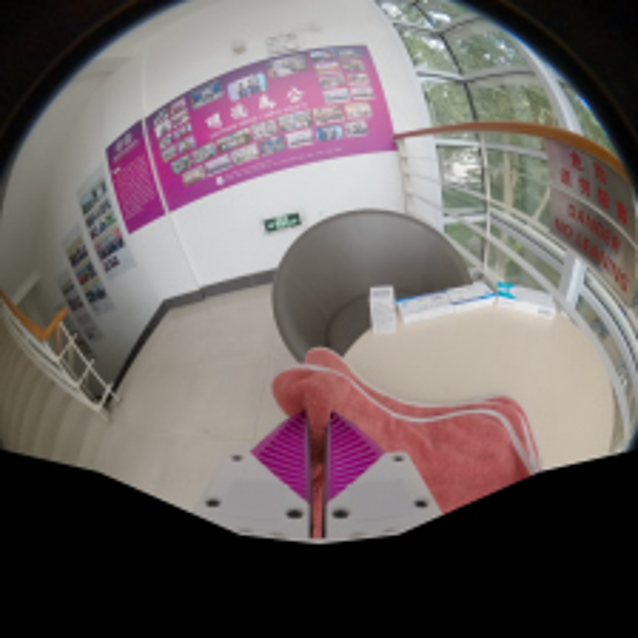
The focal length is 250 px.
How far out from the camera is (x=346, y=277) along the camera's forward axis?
1.05 meters

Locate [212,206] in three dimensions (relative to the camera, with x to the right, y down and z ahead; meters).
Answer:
(-1.010, -1.051, 2.027)

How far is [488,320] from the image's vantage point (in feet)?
1.31

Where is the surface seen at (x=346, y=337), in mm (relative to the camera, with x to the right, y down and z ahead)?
(100, 72, 928)

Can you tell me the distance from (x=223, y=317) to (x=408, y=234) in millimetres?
1764

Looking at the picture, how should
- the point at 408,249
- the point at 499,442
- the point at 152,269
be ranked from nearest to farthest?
the point at 499,442, the point at 408,249, the point at 152,269

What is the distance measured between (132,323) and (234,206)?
2.32 meters

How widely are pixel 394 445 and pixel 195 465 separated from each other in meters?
1.25

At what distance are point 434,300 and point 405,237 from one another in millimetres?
647

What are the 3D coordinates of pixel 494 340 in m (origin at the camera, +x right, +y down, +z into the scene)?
(0.310, 0.039, 0.361)

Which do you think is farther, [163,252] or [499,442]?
[163,252]

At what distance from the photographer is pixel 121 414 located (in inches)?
55.15

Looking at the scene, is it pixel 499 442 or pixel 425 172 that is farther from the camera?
pixel 425 172

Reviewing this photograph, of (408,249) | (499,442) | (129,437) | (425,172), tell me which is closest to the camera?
(499,442)

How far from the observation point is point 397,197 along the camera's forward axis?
1975 millimetres

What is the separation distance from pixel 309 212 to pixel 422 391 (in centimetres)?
206.7

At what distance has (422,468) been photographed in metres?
0.21

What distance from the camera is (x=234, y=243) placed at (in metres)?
2.27

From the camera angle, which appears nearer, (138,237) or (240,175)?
(240,175)

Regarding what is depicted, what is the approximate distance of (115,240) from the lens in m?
2.08

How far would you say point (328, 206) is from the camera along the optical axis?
205.9cm

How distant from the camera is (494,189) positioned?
5.745 ft

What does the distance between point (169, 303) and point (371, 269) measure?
8.434 feet
